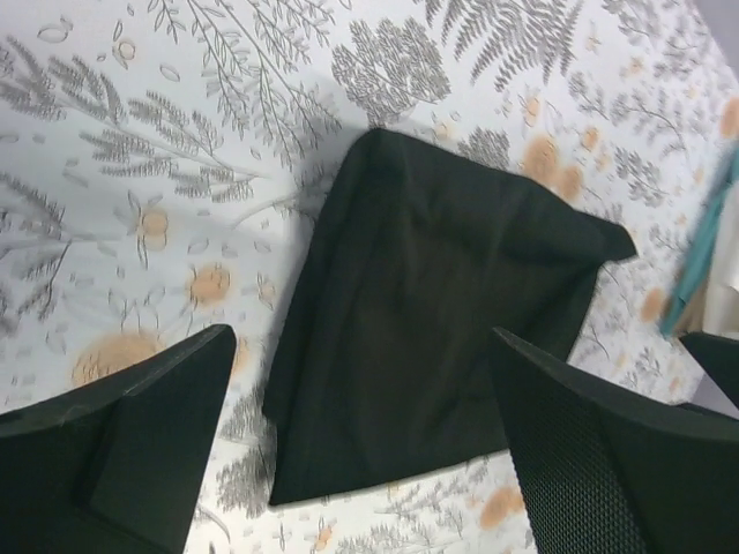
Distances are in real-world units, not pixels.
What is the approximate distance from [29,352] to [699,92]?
53.1 cm

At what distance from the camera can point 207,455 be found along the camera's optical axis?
0.128 meters

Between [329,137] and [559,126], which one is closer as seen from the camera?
[329,137]

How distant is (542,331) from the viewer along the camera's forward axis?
0.325 metres

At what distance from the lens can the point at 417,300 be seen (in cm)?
26.1

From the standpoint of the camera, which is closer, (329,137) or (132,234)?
(132,234)

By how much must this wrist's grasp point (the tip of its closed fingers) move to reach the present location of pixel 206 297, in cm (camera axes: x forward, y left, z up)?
(6.8, 7.3, 1.0)

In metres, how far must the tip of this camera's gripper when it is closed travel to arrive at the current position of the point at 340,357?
0.102

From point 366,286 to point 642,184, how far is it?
304 millimetres

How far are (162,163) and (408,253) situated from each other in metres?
0.124

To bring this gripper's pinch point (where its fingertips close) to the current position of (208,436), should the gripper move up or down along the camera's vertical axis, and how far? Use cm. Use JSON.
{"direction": "down", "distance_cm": 2.6}

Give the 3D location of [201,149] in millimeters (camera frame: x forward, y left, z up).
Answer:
(197, 69, 58)

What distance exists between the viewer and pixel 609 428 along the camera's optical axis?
75 mm

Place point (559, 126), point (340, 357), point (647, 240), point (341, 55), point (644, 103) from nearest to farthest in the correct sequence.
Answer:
point (341, 55)
point (340, 357)
point (559, 126)
point (644, 103)
point (647, 240)

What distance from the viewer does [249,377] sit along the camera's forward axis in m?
0.242

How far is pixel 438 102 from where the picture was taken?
0.839ft

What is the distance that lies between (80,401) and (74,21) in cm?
14.9

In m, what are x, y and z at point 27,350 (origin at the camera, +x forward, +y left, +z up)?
(0.183, 0.137, -0.028)

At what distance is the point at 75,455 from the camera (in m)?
0.070

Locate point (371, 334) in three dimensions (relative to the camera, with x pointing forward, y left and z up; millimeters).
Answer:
(254, -6, -30)

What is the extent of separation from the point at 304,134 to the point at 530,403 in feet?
0.538

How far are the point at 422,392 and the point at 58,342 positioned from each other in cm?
19.4

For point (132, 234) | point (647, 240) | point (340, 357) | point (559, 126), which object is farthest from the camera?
point (647, 240)

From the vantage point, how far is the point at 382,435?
273mm

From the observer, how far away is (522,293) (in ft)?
1.013

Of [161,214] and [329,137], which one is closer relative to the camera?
[161,214]

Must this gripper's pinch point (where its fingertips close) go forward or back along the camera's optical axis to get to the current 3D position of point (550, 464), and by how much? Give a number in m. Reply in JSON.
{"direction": "back", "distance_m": 0.050}
